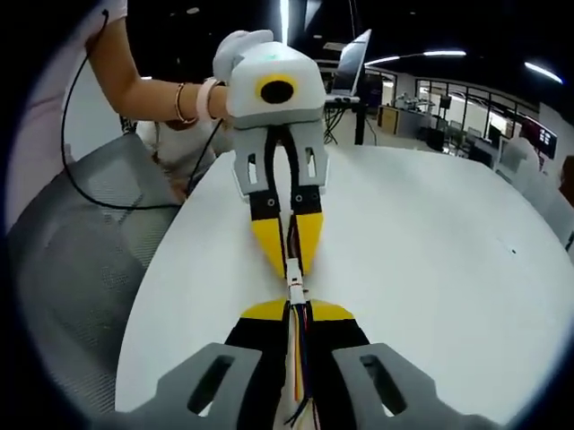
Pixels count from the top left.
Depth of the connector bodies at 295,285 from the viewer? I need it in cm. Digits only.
12.7
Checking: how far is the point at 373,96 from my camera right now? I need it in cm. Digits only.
431.3
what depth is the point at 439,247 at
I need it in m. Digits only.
0.200
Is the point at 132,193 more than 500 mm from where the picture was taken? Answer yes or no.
No
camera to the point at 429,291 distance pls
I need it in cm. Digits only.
15.3
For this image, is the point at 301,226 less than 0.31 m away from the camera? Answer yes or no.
Yes
